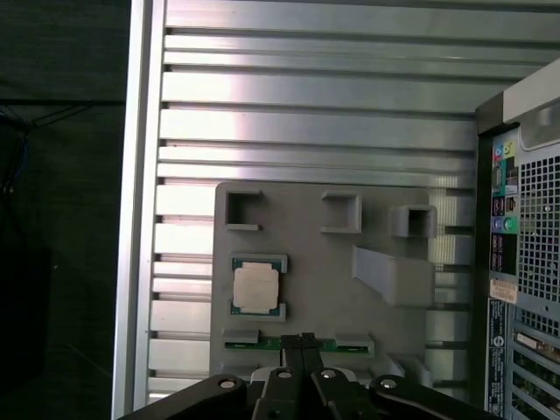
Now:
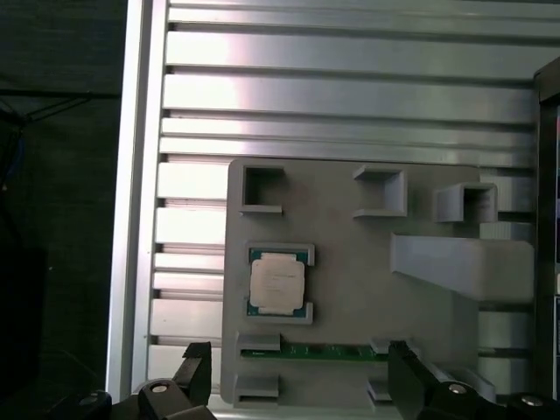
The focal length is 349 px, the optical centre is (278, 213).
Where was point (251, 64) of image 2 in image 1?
[238, 100]
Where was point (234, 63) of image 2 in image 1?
[222, 100]
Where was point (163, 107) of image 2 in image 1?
[160, 137]
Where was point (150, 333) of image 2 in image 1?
[150, 329]
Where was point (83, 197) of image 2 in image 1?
[86, 199]
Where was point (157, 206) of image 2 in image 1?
[155, 222]
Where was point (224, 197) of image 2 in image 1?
[212, 214]
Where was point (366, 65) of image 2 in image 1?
[333, 101]
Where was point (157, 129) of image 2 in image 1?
[155, 157]
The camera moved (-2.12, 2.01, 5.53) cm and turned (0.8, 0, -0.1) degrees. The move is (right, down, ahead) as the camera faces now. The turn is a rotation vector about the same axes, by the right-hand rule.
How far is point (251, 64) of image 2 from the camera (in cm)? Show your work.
Match in image 1: (238, 100)
Lens distortion: small
Corrected for the turn = (238, 100) rotated by (-0.8, 0, 0.1) degrees = (238, 105)
Disparity in y = 105 - 64 = 41 px
Pixels from centre = 105 - 213 = -108 px
Depth = (focal length × move down - pixels from centre × move ahead) / disparity = (349 × 2.01 - (-108) × 5.53) / 41 = (701.49 - (-597.24)) / 41 = 1298.73 / 41 = 31.7 cm
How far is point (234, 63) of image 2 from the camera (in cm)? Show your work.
Match in image 1: (222, 100)
Lens distortion: small
Corrected for the turn = (222, 100) rotated by (-0.8, 0, 0.1) degrees = (222, 105)
Disparity in y = 105 - 63 = 42 px
Pixels from centre = 105 - 213 = -108 px
Depth = (focal length × move down - pixels from centre × move ahead) / disparity = (349 × 2.01 - (-108) × 5.53) / 42 = (701.49 - (-597.24)) / 42 = 1298.73 / 42 = 30.9 cm
